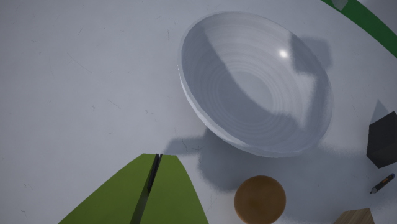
hmm, the pen @ (x=382, y=183)... left of my hand or right?
Options: right | left
right

Distance from the jaw tips to the block @ (x=383, y=141) along the approach axis?
Options: 2.1 centimeters | 7.3 centimeters | 3.9 centimeters | 13.5 centimeters
7.3 centimeters

Which side of the fingers is the block @ (x=383, y=141) on, and how far over?
Options: 28.1 centimeters right | 28.1 centimeters left
28.1 centimeters right

